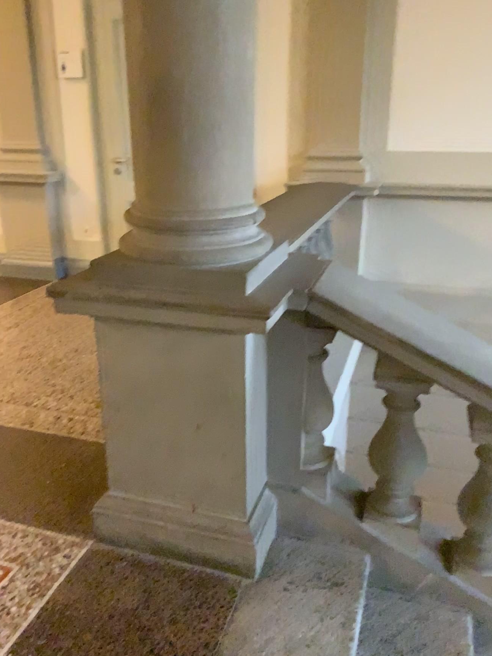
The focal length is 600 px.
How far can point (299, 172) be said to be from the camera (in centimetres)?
427

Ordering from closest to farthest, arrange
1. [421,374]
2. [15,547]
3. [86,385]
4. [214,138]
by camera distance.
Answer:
[214,138] → [421,374] → [15,547] → [86,385]

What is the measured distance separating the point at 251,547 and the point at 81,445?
1.04 meters

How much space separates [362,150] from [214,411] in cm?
289

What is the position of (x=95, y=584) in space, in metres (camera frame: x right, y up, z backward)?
(-0.46, -0.78, -1.85)

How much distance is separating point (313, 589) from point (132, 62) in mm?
1609

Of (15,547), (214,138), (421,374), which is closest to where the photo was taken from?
(214,138)

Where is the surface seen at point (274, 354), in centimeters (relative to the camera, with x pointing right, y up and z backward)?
(9, -8, -188)

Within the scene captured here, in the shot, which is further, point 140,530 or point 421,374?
point 140,530

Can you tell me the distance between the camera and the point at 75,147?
477 centimetres

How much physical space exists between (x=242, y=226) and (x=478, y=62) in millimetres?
2897

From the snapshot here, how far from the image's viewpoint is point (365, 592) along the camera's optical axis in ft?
6.39

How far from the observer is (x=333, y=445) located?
2300 millimetres

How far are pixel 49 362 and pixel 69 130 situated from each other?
7.32 ft

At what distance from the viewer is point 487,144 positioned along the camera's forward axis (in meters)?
3.94

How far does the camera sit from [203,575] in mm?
1892

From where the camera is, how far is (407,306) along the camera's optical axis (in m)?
1.88

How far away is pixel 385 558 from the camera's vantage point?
2019mm

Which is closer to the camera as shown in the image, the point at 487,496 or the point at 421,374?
the point at 421,374

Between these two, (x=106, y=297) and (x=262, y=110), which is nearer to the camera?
(x=106, y=297)

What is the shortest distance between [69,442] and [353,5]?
10.5ft

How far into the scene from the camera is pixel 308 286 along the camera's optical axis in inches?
71.7

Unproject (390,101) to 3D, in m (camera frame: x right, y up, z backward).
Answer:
(0.97, 1.52, -4.01)
